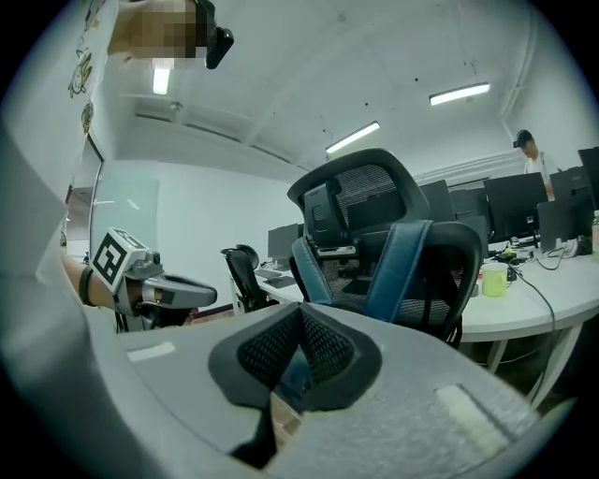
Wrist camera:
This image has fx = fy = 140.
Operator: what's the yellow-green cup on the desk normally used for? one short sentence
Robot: It's normally used for holding a drink.
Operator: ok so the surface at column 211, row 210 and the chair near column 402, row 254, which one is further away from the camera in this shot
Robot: Checking the surface at column 211, row 210 against the chair near column 402, row 254, the farther from the camera turns out to be the surface at column 211, row 210.
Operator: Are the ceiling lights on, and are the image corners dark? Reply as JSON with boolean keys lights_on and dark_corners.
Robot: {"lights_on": true, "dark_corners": true}
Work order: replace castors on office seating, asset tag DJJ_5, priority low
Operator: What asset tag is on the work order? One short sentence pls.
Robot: The asset tag is DJJ_5.
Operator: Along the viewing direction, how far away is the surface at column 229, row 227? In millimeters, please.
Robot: The surface at column 229, row 227 has a depth from the camera of 2216 mm.
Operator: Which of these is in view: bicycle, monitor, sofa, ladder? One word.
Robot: Monitor
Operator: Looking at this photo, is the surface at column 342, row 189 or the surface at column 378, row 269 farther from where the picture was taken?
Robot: For the surface at column 342, row 189 versus the surface at column 378, row 269, the deeper object is the surface at column 342, row 189.
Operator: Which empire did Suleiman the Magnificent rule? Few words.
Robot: The Ottoman Empire
